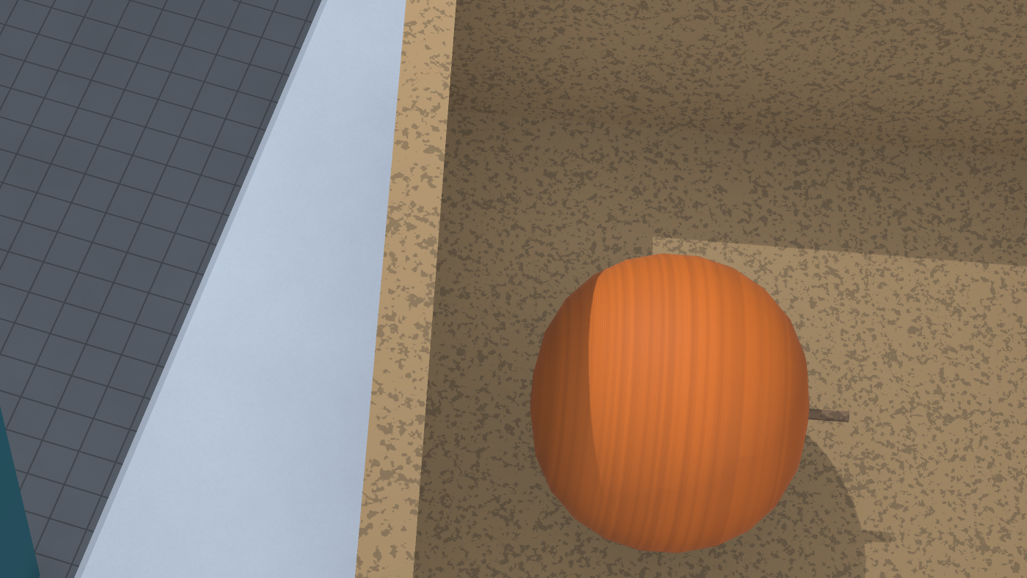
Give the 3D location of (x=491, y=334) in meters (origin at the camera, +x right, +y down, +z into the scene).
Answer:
(-0.005, 0.011, 0.602)

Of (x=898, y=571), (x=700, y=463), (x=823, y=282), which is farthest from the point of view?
(x=823, y=282)

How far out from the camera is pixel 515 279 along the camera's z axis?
2.002 feet

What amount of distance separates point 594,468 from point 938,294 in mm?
133

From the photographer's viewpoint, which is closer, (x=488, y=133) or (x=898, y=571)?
(x=898, y=571)

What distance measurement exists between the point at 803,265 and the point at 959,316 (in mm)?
42

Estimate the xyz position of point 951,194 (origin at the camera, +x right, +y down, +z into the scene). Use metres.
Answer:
(0.116, -0.025, 0.634)

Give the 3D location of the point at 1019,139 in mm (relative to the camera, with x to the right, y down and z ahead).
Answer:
(134, -40, 635)

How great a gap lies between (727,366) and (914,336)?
0.336 feet

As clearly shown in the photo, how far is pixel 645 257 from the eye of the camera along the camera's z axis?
21.75 inches

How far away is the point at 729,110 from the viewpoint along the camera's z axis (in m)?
0.629

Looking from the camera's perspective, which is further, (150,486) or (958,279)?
(958,279)

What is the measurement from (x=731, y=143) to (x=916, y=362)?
79mm

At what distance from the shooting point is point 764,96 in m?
0.623

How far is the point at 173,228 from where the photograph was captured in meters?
1.552

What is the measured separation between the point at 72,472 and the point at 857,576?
95.1 cm

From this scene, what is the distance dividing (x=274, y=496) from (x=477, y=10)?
13.1cm

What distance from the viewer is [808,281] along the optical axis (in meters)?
0.617

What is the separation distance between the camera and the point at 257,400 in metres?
0.591

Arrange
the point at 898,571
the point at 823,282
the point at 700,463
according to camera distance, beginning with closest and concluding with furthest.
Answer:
the point at 700,463, the point at 898,571, the point at 823,282

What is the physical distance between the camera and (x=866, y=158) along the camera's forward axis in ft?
2.092

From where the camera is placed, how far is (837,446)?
1.944 feet
